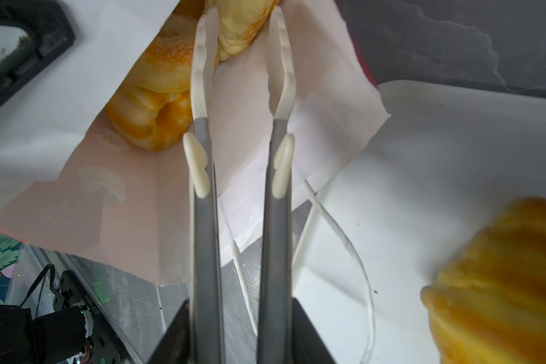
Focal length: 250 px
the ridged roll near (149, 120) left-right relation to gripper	left
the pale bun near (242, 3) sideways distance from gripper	right: 0.2 in
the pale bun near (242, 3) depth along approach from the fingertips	5.1 in
